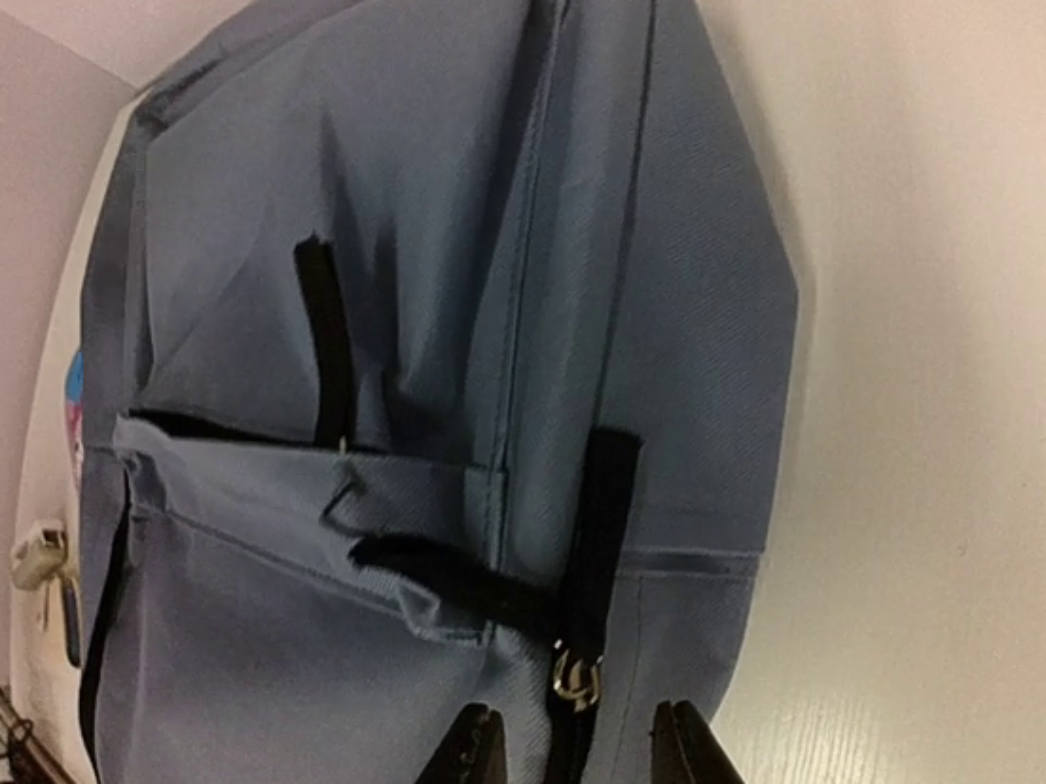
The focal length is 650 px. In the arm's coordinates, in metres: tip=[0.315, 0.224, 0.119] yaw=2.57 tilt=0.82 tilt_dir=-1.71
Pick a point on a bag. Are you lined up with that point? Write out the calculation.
Bag: pixel (440, 311)
Going straight down, the gripper lands at: (716, 660)
Offset right in the picture ≈ -0.052 m
Offset up in the picture ≈ 0.088 m
Picture right, in the arm's axes = (cos(yaw), sin(yaw)) = (cos(2.57), sin(2.57)) = (-0.841, 0.541)
Picture up, in the arm's axes = (-sin(yaw), cos(yaw)) = (-0.541, -0.841)
Move = offset right × picture right + offset up × picture up = -0.052 × (-0.841, 0.541) + 0.088 × (-0.541, -0.841) = (-0.004, -0.102) m
New position = tip + move = (0.315, 0.224) + (-0.004, -0.102) = (0.311, 0.122) m
Length of the move = √((-0.004)² + (-0.102)²) = 0.102 m
Lined up (within 0.02 m)? 0.102 ≥ 0.02, so no
